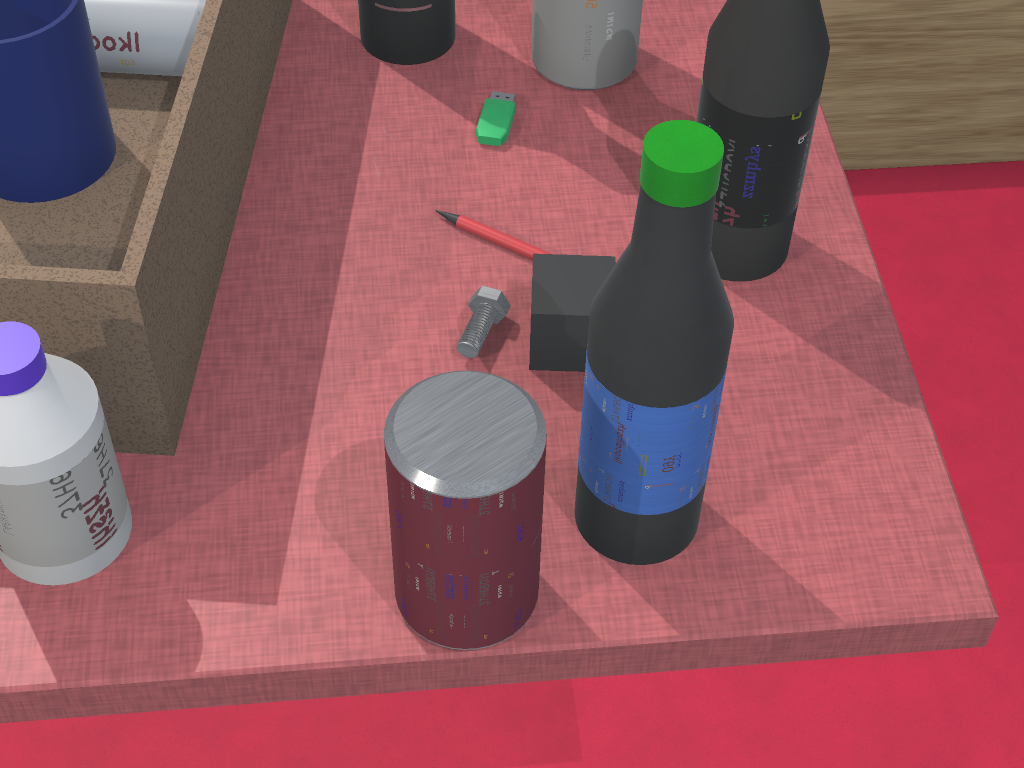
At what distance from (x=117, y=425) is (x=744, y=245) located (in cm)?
33.7

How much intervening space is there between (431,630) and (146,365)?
18.0cm

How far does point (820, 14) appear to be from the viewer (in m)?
0.765

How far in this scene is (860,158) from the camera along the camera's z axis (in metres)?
2.078

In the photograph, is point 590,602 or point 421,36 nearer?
point 590,602

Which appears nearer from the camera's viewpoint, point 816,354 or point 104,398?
point 104,398

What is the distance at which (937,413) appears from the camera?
1827 millimetres

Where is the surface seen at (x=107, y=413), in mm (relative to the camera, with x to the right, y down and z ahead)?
(-194, 14, 764)

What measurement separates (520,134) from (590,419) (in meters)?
0.303

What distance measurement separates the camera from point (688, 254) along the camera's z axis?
2.017 feet

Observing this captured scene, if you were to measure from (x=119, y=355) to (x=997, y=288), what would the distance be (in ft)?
4.779

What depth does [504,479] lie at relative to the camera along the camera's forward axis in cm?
62.9

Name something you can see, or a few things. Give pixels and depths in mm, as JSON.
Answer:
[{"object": "can", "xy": [465, 507], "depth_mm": 631}, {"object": "block", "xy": [563, 308], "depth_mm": 797}]

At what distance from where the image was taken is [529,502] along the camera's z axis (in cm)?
65.0

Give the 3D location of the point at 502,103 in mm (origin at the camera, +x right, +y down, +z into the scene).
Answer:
(-6, -168, 953)

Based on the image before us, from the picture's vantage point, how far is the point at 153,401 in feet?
2.476

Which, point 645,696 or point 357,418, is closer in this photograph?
point 357,418

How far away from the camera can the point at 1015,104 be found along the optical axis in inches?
80.04
